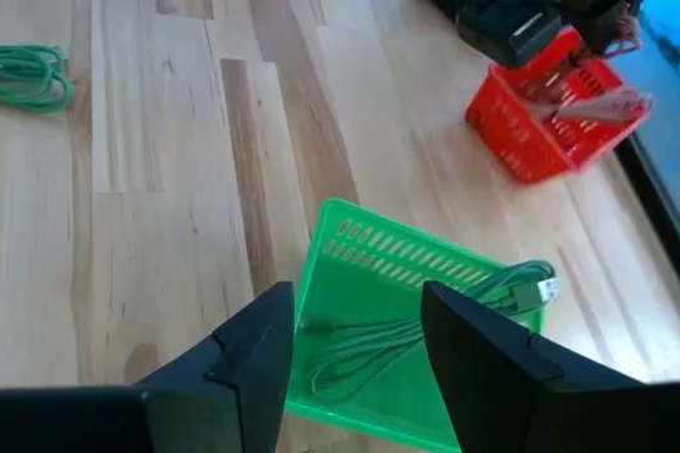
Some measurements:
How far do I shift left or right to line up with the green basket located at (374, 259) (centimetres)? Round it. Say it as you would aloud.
right by two centimetres
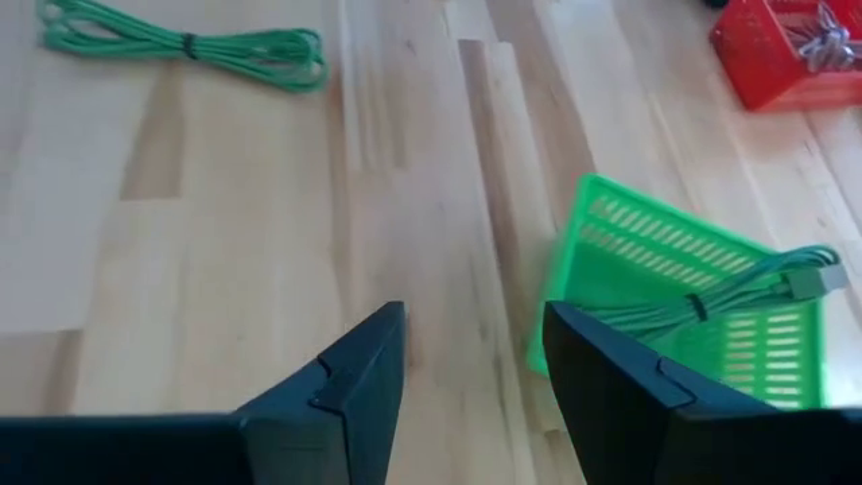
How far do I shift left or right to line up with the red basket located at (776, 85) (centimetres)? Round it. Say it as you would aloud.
right by twenty-six centimetres
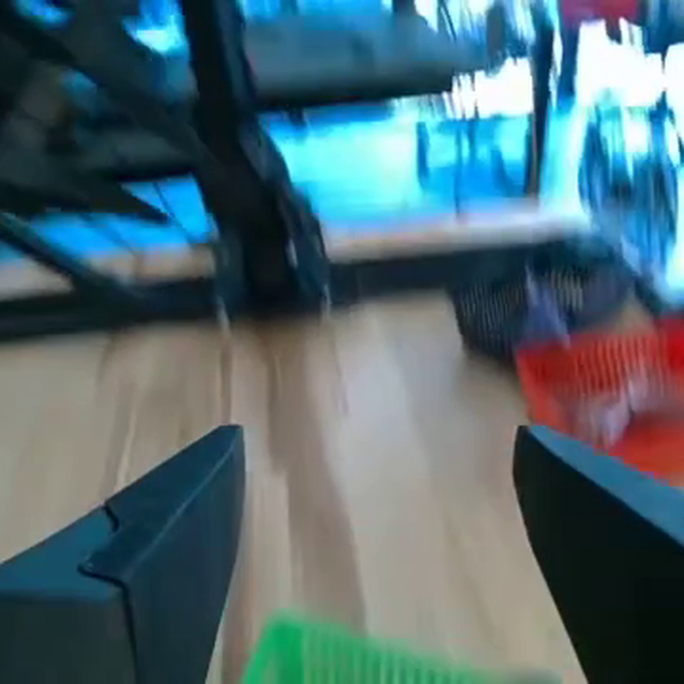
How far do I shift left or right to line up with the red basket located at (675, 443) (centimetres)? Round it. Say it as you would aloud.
right by twenty-two centimetres
